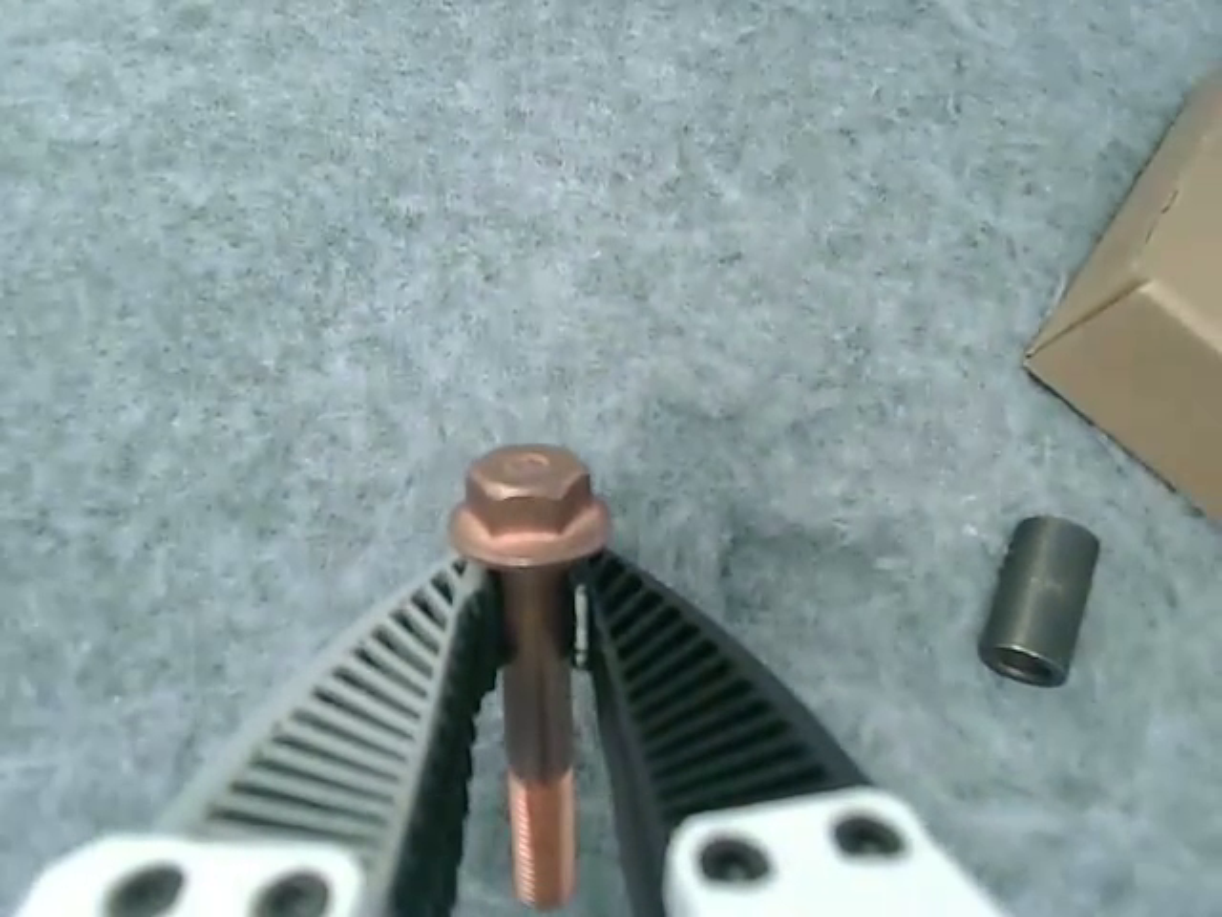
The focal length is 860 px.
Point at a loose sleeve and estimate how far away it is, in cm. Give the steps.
Pixel: (1041, 602)
Edges: (1016, 681), (1063, 519)
Size in the image = √((1063 - 1016)² + (681 - 519)²) = 169 px
True size ≈ 3.9 cm
Depth = focal length × true size / size in the image = 860 × 3.9 / 169 = 19.8 cm
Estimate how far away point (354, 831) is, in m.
0.079
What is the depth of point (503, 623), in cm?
12.1
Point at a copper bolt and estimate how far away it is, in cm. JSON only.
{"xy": [531, 633], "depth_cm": 12.0}
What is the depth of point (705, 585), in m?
0.187
